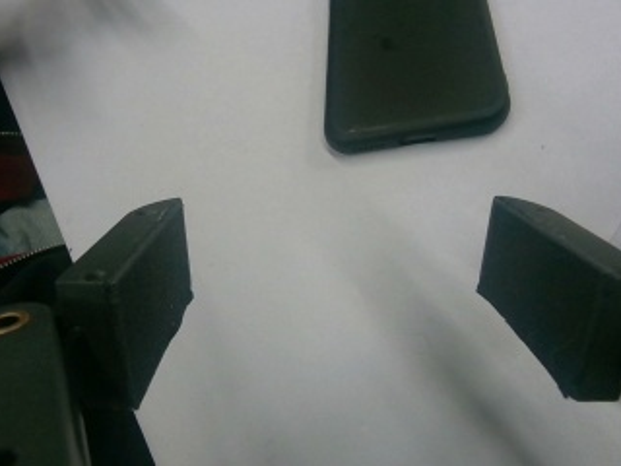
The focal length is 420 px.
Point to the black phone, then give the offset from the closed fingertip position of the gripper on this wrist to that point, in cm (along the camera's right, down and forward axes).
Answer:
[414,72], offset (3.8, -7.7, 7.4)

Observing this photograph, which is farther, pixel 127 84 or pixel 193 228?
pixel 127 84

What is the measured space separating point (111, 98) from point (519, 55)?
9.29 inches

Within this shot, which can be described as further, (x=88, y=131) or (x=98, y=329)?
(x=88, y=131)

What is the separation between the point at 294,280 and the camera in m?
0.170

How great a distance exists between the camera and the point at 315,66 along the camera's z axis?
0.733ft

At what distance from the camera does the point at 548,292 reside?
0.082 metres

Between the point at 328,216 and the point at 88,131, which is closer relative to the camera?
the point at 328,216

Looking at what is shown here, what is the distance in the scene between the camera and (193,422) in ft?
0.510

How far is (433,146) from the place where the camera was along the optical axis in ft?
0.585

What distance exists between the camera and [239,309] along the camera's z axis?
0.171m

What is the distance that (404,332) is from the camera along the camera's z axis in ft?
0.482

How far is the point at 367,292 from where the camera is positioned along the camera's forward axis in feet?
0.518

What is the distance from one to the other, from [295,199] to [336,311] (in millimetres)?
56

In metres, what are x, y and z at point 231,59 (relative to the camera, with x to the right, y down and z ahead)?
(-0.047, -0.103, 0.249)

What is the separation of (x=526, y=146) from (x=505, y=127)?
0.50 inches

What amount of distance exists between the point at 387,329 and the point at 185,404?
82 mm

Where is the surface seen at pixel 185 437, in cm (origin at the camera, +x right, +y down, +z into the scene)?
(-4.6, 7.5, 15.4)
